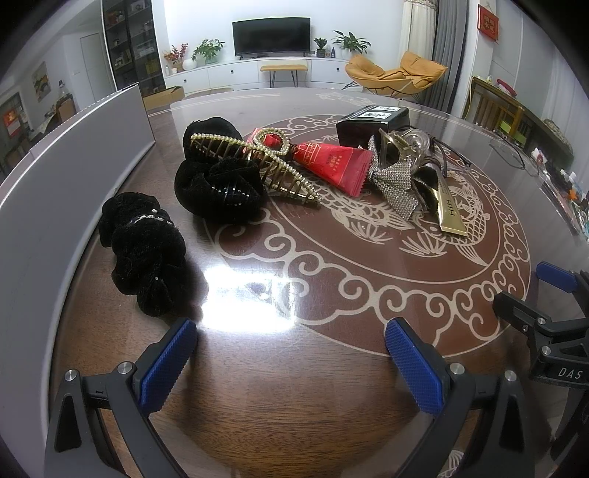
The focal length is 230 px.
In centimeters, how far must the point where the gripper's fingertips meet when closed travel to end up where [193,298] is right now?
6.2

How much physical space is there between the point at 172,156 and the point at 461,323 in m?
0.362

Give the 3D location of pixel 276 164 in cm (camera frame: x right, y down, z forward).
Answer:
(-0.9, -7.0, 16.9)

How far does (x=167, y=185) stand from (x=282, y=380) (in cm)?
22.0

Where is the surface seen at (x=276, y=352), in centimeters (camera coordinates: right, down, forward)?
(-0.6, 5.5, 11.6)

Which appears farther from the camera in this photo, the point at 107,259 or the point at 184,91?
the point at 184,91

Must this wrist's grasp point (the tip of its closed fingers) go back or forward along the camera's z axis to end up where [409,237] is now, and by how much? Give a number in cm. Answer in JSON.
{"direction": "forward", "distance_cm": 3.3}

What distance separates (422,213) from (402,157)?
0.057m

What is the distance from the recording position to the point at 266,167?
0.171m

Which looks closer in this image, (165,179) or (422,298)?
(422,298)

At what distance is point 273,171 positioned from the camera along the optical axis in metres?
0.173

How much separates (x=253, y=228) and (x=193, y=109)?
1.374 ft

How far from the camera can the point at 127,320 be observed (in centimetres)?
12.4

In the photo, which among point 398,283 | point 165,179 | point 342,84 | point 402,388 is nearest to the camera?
point 402,388

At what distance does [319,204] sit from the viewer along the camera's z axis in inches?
7.27

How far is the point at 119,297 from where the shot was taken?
134 millimetres

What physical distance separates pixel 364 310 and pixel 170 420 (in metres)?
0.136

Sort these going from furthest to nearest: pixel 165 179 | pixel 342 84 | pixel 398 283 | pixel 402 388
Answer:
pixel 342 84
pixel 165 179
pixel 398 283
pixel 402 388

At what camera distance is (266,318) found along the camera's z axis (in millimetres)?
128

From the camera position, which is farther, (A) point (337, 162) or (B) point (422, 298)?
(A) point (337, 162)

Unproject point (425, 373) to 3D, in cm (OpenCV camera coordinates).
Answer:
(5.3, 4.7, 6.6)

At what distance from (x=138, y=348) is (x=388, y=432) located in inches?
6.23

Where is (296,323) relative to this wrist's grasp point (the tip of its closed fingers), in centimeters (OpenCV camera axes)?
(0.6, 0.6, -0.4)

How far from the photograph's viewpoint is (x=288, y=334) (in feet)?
0.401

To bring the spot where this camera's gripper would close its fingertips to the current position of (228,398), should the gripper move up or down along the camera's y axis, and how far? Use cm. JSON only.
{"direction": "down", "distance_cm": 4.4}

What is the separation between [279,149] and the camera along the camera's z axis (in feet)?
0.630

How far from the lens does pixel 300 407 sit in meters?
0.097
